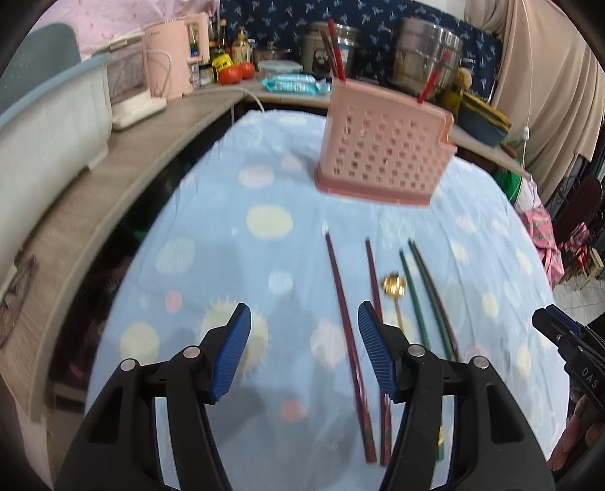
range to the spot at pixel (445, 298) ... 22.3 centimetres
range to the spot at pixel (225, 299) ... 19.8 centimetres
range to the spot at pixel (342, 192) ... 30.3 centimetres
